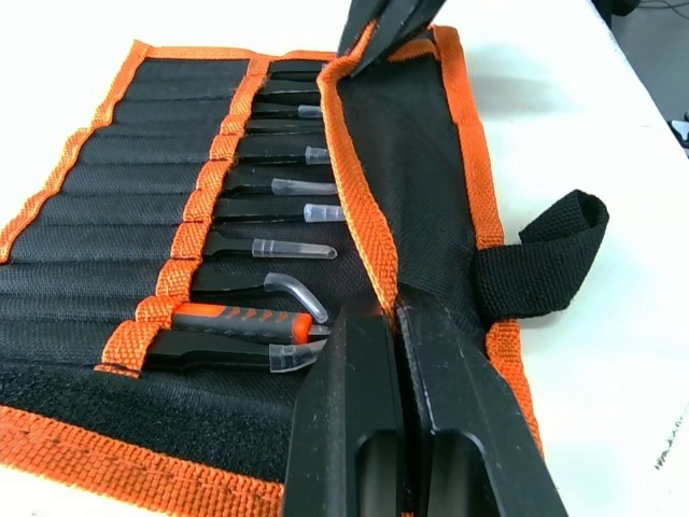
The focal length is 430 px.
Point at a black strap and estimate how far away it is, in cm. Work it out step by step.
Position in the image: (543, 253)
Opposite edges: (480, 305), (606, 225)
Apparent span = √((606 − 480)² + (305 − 225)²) = 149 px
True span ≈ 4.3 cm
Distance = focal length × true span ÷ apparent span = 430 × 4.3 ÷ 149 = 12.4 cm
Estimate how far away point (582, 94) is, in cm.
20.5
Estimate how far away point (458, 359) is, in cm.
6.6
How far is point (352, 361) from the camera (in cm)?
6.6
